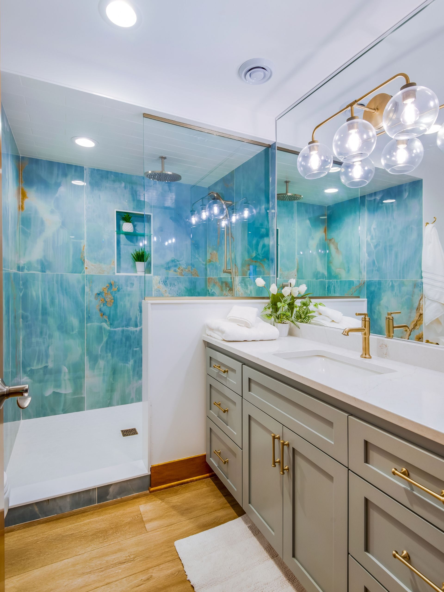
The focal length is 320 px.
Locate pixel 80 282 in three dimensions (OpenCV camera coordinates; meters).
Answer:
(-1.31, -0.13, 2.95)

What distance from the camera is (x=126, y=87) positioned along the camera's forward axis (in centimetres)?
186

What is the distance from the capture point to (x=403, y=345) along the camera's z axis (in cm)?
142

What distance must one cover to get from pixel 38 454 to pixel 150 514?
0.98 meters

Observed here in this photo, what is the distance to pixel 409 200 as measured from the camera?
140 cm

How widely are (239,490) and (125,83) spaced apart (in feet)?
7.74

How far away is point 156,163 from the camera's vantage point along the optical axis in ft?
7.05

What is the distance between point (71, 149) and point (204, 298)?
1655mm

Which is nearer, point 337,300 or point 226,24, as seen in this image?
point 226,24

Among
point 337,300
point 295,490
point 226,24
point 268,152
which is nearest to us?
point 295,490

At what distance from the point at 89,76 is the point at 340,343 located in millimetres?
2038

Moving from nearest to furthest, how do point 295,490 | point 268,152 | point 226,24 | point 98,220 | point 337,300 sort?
1. point 295,490
2. point 226,24
3. point 337,300
4. point 268,152
5. point 98,220

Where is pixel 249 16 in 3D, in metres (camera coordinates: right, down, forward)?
(0.13, -1.29, 1.46)

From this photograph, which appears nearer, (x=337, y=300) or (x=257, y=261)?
(x=337, y=300)

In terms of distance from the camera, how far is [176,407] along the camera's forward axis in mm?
2096

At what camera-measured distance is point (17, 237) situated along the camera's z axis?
8.64 ft

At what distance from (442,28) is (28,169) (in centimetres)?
294

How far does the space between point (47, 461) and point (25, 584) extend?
0.83 m

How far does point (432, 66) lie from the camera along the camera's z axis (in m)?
1.30

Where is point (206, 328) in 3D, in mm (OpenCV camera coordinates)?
(-103, 222, 2156)

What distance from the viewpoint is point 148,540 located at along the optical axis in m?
1.59

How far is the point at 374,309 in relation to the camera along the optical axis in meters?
1.58
